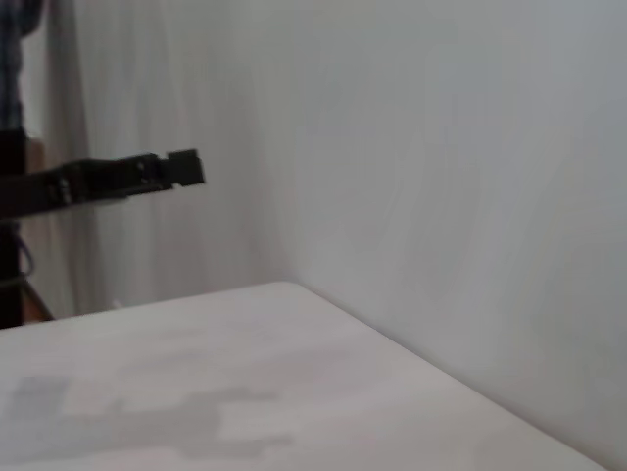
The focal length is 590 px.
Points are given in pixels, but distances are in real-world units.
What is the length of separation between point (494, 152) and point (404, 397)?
0.24 m

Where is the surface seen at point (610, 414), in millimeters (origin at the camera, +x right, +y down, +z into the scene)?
(228, 139, 470)

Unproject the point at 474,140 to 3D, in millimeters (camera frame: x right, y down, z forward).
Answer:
(142, -88, 547)

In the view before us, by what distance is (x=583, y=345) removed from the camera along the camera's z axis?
0.48m

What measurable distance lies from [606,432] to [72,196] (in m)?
0.43

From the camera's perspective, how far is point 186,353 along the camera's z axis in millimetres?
625

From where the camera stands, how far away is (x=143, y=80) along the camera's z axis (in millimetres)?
1186

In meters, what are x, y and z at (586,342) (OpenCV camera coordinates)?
(0.213, 0.085, 0.479)

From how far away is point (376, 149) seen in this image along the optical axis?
0.66 m

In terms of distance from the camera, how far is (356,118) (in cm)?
68.3

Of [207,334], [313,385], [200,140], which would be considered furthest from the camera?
[200,140]

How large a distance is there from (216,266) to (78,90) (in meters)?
0.77

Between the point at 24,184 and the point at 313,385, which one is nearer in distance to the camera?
the point at 24,184

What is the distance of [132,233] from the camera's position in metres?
1.36

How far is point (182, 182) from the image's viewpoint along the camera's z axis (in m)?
0.34

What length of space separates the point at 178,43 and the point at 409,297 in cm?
65.6

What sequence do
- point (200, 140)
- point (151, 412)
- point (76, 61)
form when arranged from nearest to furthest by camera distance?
point (151, 412) < point (200, 140) < point (76, 61)

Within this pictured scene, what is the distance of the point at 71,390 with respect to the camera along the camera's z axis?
0.55 m

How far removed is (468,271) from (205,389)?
0.902 ft

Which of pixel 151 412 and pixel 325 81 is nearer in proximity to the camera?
pixel 151 412

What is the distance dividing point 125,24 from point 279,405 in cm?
96.7

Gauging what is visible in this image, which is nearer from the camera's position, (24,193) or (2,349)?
(24,193)

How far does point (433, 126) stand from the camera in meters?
0.59
